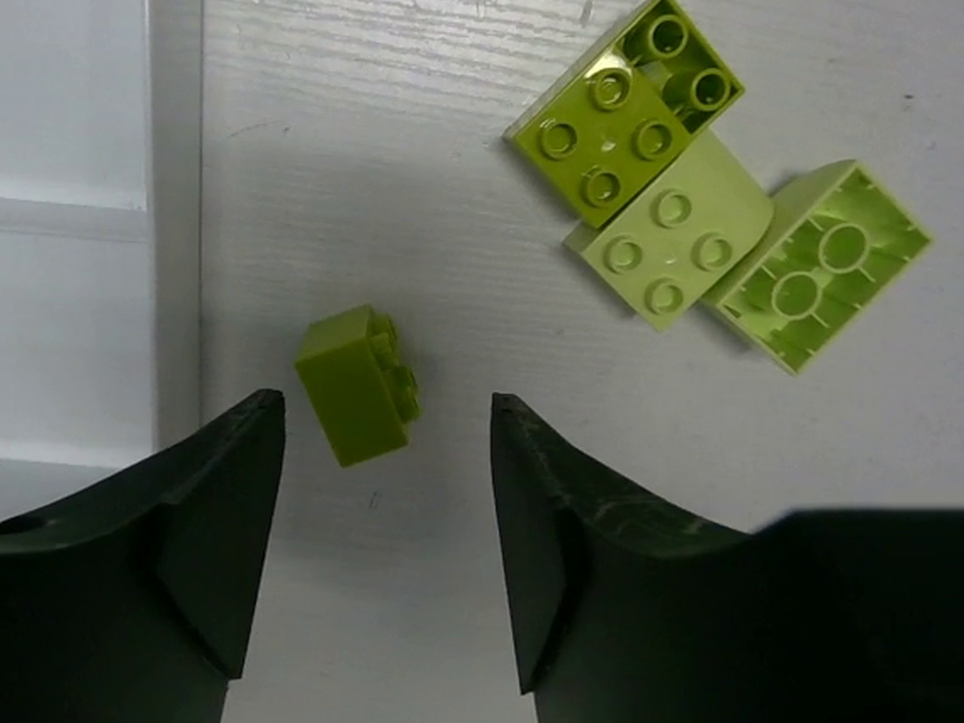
**If the box drawn around the green cube located at (837, 241) is expanded until it covers the green brick located at (358, 384) too, which vertical edge of the box stays where it was, the left or right one?**
right

**In the camera's image, would moving the green cube located at (837, 241) straight to the left head it toward the green brick located at (358, 384)?**
yes

**After turning the picture upside down, would the green cube located at (837, 241) end up nearer the bottom edge than the green brick located at (358, 384)?**
yes

